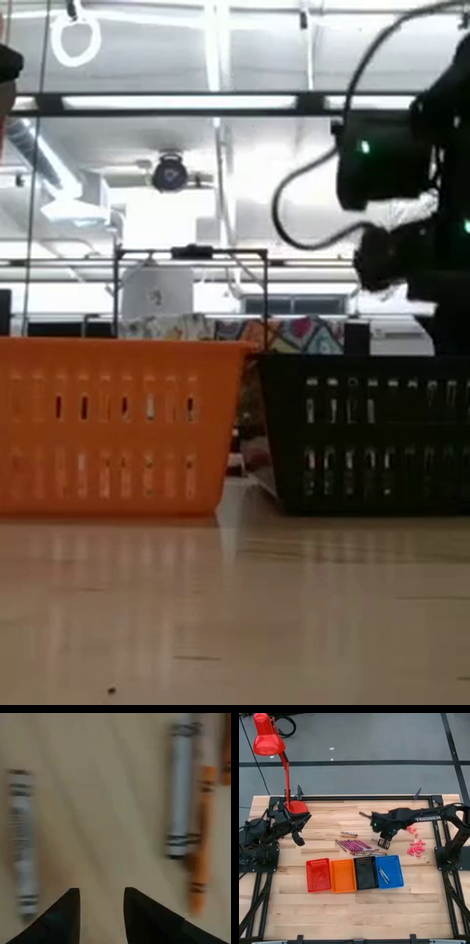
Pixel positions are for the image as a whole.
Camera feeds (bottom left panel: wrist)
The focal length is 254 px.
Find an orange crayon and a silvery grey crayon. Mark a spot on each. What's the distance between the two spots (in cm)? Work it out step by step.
Orange crayon: pixel (204, 837), depth: about 15.1 cm
Silvery grey crayon: pixel (23, 841), depth: about 14.3 cm
Gap in the image plane: about 10.6 cm
Depth gap = 15.1 - 14.3 = 0.8 cm
Distance = sqrt(gap in the image plane^2 + depth gap^2) = sqrt(10.6^2 + 0.8^2) = 10.6 cm
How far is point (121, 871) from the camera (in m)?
0.15
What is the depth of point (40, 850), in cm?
14.5
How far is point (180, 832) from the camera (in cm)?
15.2
